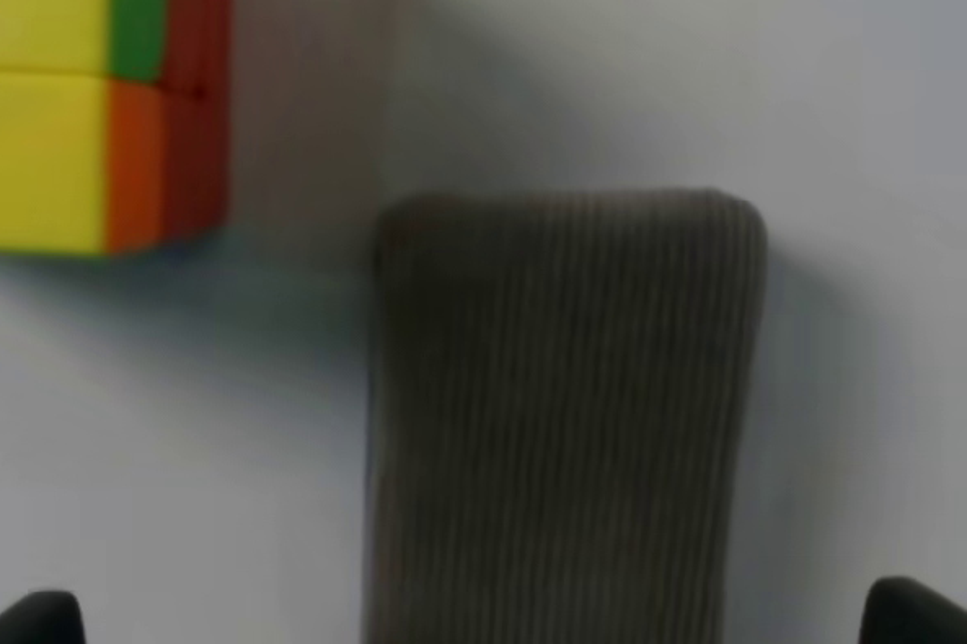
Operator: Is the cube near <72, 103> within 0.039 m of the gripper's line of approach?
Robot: no
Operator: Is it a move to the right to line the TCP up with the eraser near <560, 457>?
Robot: yes
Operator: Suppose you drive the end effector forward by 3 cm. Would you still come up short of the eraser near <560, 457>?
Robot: yes
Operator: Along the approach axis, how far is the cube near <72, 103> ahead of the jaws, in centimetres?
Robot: The cube near <72, 103> is 1.5 cm ahead.
